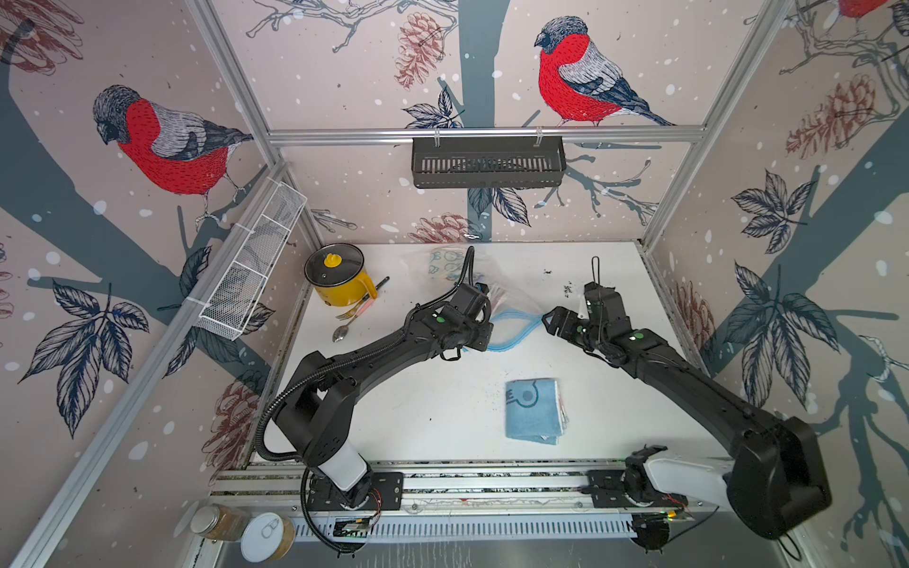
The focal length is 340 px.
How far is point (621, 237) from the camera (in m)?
1.264
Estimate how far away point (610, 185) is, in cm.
110.3
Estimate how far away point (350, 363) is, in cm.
48.3
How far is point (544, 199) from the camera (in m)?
1.149
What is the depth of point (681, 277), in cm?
106.2
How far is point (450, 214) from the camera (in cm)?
118.6
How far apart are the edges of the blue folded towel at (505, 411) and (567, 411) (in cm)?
15.4
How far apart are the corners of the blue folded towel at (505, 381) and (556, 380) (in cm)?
12.9
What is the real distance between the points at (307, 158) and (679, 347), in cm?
120.7
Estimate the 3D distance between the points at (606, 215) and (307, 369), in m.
1.073
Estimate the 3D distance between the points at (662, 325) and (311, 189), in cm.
115.7
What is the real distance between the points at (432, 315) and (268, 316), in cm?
61.0
